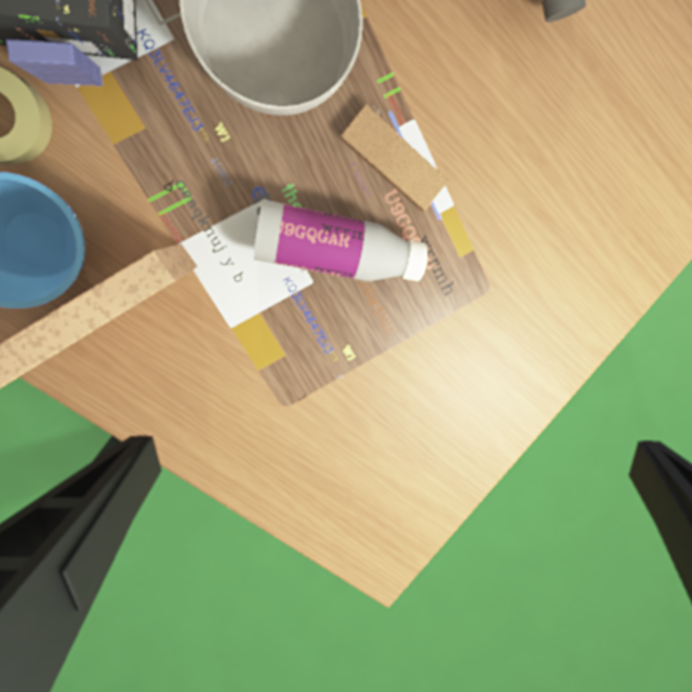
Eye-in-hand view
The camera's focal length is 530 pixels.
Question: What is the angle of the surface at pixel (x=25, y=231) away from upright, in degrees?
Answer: 90°

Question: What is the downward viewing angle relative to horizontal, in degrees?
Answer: 75°

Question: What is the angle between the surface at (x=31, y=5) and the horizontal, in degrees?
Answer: 0°

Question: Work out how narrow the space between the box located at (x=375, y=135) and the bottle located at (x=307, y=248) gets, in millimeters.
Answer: 26 mm

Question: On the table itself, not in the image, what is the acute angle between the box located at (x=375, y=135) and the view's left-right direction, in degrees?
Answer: 38°

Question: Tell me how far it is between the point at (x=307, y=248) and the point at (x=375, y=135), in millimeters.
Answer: 104 mm

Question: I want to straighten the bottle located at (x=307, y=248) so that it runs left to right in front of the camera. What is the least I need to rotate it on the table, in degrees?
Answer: 10°

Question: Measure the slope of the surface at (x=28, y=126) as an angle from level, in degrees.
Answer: 0°

